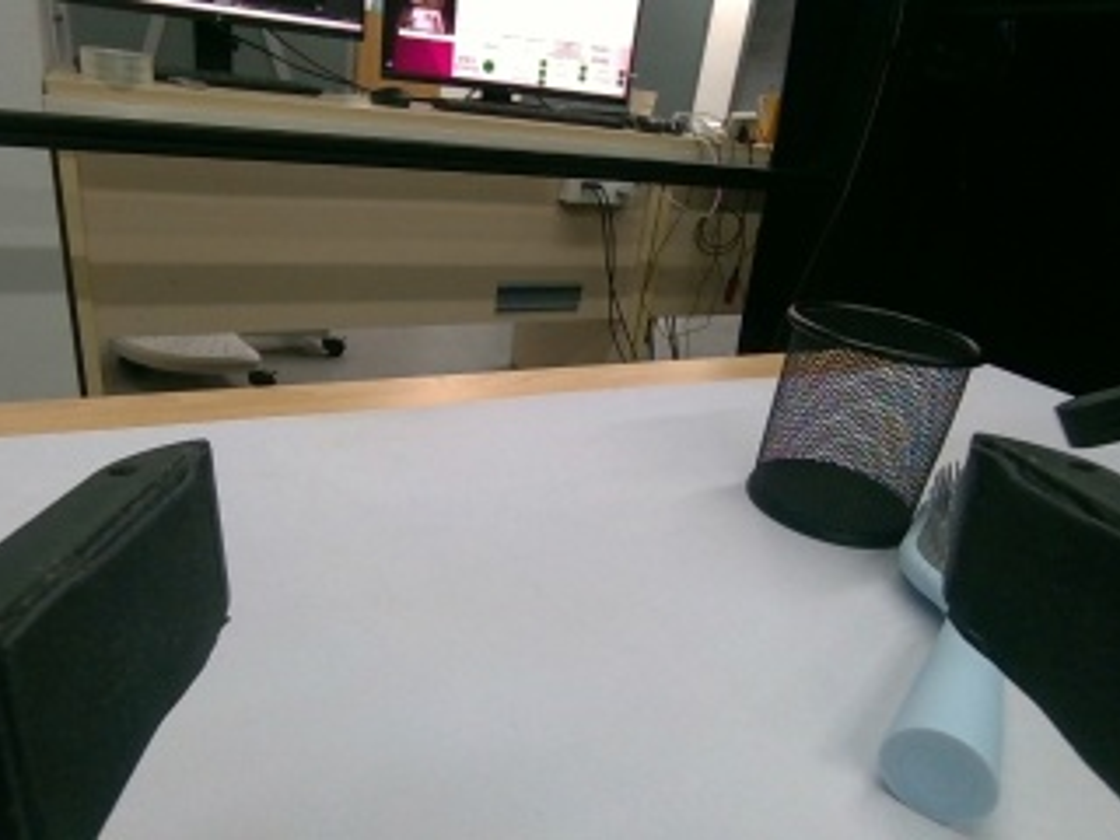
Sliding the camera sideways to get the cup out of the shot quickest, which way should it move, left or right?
left
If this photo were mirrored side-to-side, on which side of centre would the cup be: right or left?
left
